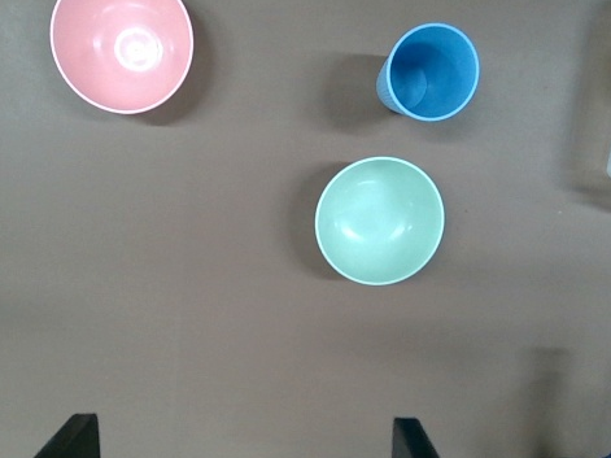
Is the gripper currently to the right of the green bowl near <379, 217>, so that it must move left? no
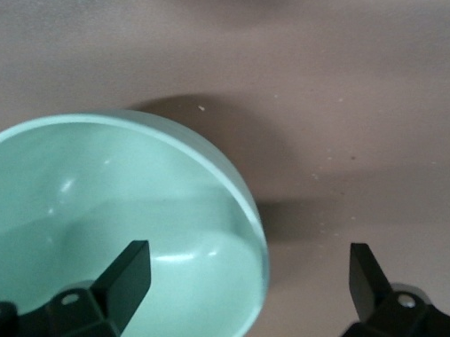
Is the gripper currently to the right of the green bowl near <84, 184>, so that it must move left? yes
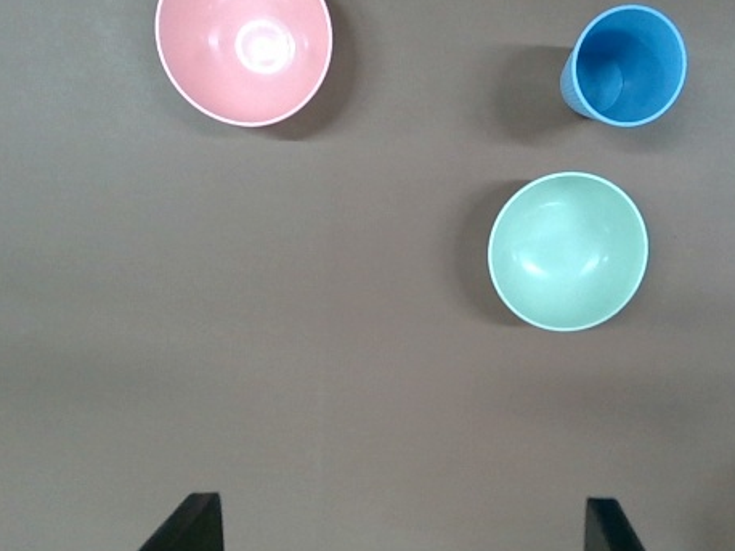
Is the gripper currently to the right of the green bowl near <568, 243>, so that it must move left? no
